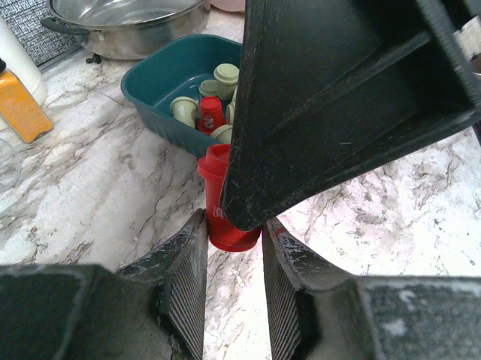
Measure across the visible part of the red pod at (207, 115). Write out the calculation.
Real span: about 2.7 cm
Edge pixels: (200, 117), (221, 112)
Span in the image = sqrt((221 - 200)^2 + (117 - 112)^2) = 22 px
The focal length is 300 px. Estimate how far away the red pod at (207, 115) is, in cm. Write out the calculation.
Distance = focal length * real span / span in the image = 300 * 2.7 / 22 = 36.8 cm
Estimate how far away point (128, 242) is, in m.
0.298
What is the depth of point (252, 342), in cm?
24.1
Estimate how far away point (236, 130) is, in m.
0.091
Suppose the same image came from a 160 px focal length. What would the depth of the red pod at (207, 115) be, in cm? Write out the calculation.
Distance = focal length * real span / span in the image = 160 * 2.7 / 22 = 19.6 cm
